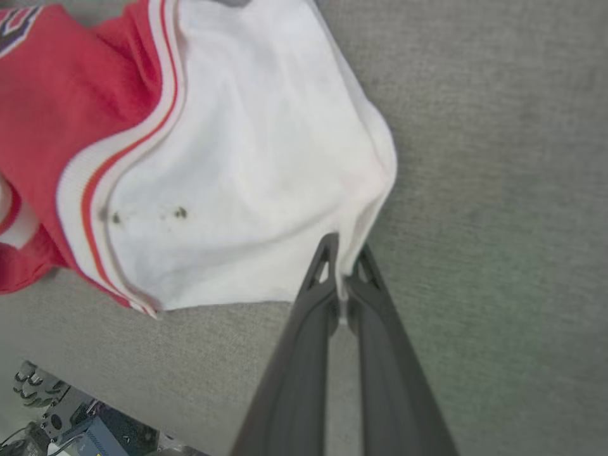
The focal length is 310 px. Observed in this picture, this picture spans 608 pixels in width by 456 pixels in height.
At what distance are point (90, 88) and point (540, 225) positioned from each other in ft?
0.567

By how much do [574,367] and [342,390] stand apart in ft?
0.287

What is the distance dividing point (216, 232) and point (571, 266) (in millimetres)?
127

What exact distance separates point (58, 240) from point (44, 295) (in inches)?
3.34

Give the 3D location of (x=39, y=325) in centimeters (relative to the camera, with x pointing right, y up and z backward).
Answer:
(-15.6, -5.7, -19.3)

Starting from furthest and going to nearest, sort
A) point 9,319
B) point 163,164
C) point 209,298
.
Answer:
1. point 9,319
2. point 209,298
3. point 163,164

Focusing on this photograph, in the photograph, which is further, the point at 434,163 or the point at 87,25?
the point at 87,25

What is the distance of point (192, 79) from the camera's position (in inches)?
4.67

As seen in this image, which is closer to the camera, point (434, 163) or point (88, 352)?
point (434, 163)

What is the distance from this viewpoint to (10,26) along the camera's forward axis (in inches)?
5.57

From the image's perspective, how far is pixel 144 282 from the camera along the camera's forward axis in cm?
13.5

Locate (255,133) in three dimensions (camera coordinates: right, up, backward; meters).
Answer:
(-0.017, 0.034, -0.115)

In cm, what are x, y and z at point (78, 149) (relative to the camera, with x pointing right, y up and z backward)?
(-8.3, 2.9, -12.1)

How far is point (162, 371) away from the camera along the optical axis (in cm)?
16.5

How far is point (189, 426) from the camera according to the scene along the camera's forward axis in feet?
0.551

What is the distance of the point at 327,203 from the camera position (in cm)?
11.1

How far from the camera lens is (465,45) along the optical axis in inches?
3.80

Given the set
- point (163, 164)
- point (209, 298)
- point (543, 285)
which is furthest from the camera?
point (209, 298)

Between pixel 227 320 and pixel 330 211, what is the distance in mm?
71

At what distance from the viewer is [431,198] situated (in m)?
0.106

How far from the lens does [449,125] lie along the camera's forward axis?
10.1 centimetres

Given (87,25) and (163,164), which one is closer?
(163,164)

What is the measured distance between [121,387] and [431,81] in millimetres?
215
